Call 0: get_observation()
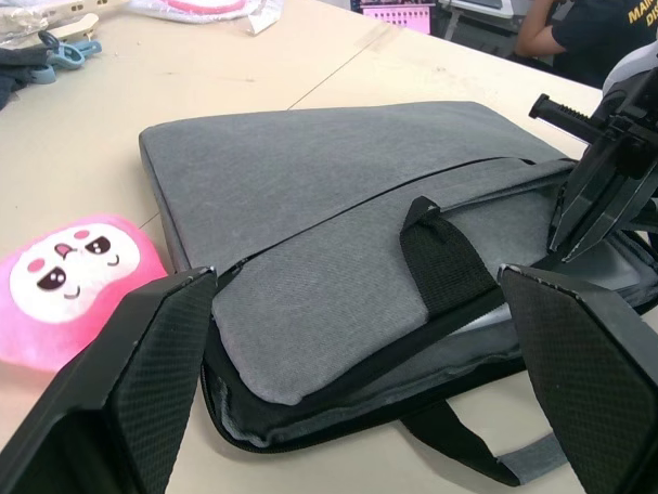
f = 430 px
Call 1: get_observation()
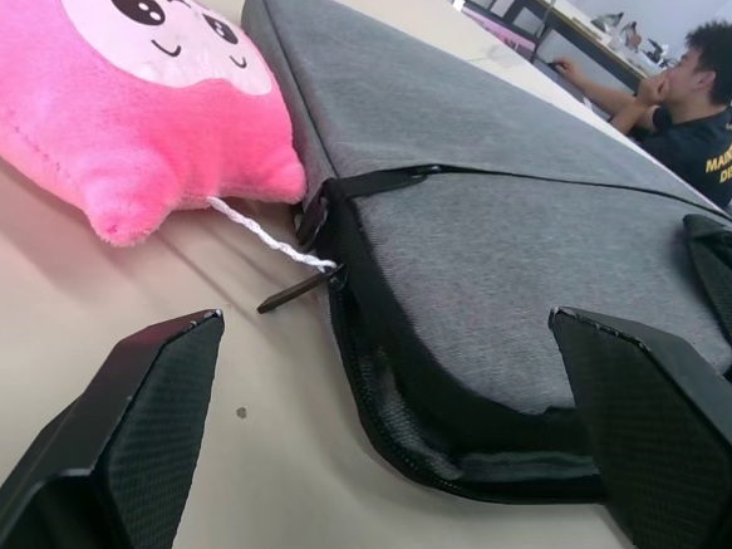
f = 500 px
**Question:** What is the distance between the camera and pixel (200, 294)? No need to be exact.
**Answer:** The depth of pixel (200, 294) is 14 cm.

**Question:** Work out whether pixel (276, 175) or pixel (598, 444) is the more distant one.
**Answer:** Given pixel (276, 175) and pixel (598, 444), the farther one from the lens is pixel (276, 175).

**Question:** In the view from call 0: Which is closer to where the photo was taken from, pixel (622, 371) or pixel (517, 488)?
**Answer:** Comparing how far pixel (622, 371) and pixel (517, 488) are from the camera, the nearer is pixel (622, 371).

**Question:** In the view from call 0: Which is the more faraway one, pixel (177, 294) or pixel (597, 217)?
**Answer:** As for pixel (177, 294) and pixel (597, 217), the farther away is pixel (597, 217).

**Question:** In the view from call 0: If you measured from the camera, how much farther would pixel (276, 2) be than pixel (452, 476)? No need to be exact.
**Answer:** Pixel (276, 2) sits deeper in the scene than pixel (452, 476), by 46 cm.

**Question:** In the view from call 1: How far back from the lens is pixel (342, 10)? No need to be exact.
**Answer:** The distance from the camera to pixel (342, 10) is 28 cm.

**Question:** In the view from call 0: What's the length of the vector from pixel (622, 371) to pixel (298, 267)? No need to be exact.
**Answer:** distance from pixel (622, 371) to pixel (298, 267) is roughly 16 cm

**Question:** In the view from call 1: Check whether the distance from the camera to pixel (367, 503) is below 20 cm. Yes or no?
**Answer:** Yes

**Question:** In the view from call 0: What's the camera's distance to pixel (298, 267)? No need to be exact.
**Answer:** The camera sees pixel (298, 267) at a depth of 22 cm.

